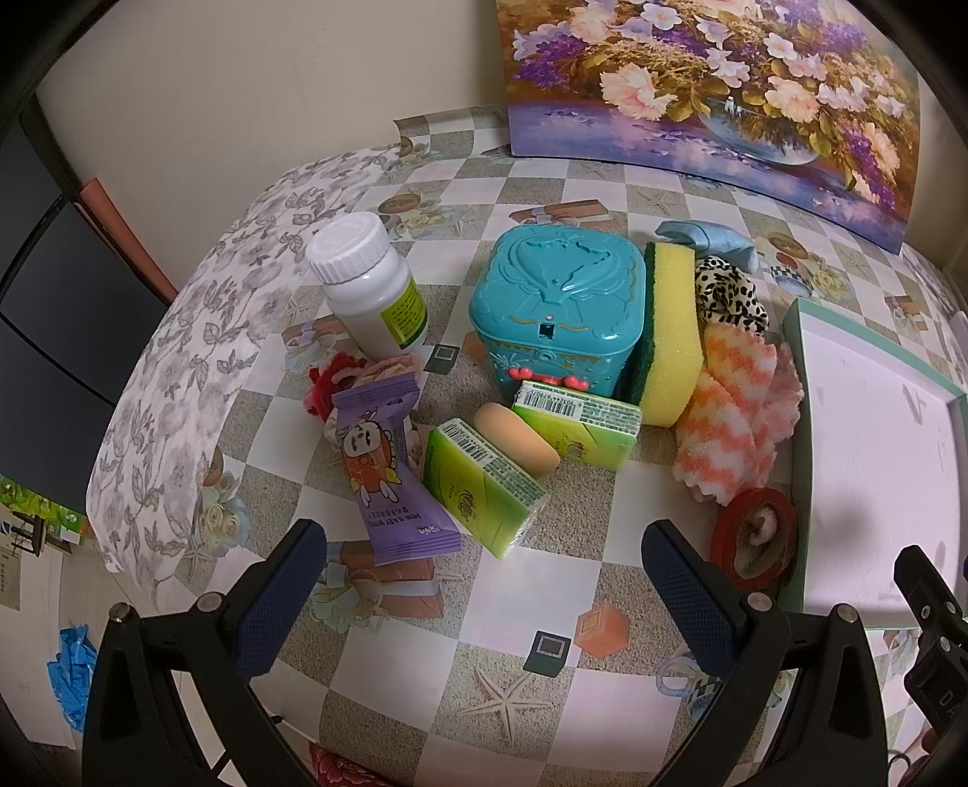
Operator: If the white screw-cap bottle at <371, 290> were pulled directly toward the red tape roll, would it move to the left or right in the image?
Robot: right
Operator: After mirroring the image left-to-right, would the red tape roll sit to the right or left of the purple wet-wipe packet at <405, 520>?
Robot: left
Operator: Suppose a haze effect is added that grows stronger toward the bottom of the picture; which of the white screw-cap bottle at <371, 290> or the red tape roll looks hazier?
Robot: the red tape roll
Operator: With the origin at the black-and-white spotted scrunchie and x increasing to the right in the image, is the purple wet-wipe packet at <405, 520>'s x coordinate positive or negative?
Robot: negative
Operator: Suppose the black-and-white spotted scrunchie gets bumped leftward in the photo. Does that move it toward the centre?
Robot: yes
